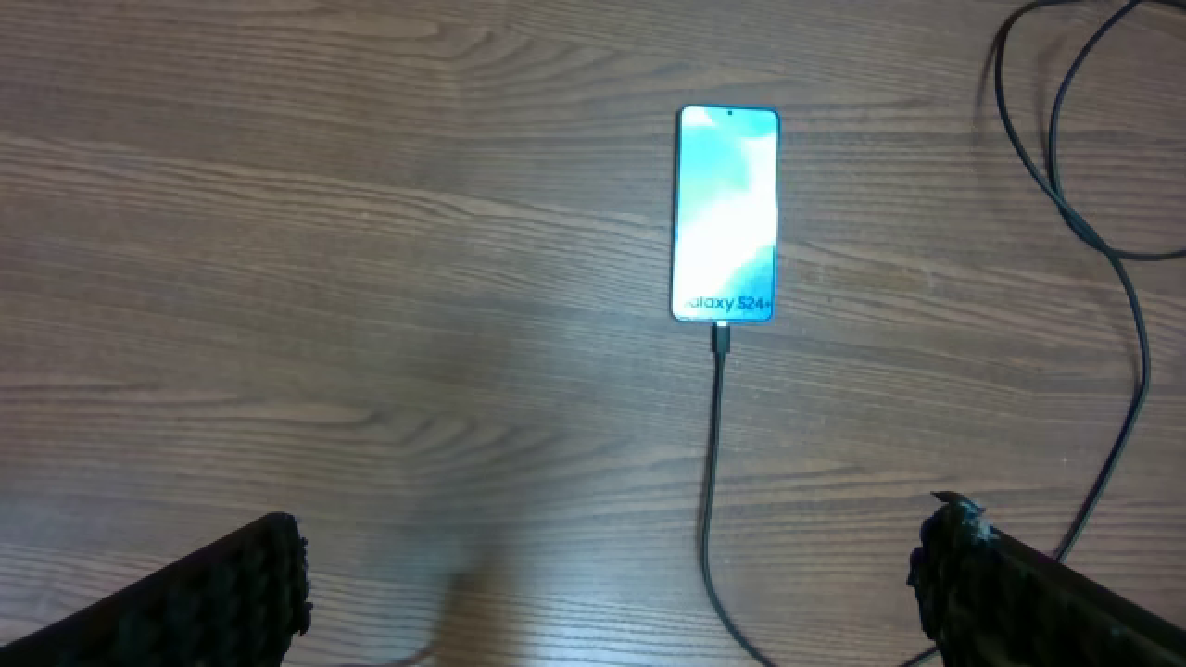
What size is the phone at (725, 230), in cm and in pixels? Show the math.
Real size: about 15.6 cm
Edge pixels: (722, 320), (730, 107)
Size in the image = sqrt((730 - 722)^2 + (320 - 107)^2) = 213 px
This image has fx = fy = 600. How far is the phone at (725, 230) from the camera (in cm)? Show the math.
Depth = focal length * real size / size in the image = 600 * 15.6 / 213 = 43.9 cm
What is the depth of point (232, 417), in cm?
42.4
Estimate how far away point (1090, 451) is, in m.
0.47
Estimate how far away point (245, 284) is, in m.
0.42
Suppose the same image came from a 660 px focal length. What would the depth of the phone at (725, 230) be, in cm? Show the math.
Depth = focal length * real size / size in the image = 660 * 15.6 / 213 = 48.3 cm
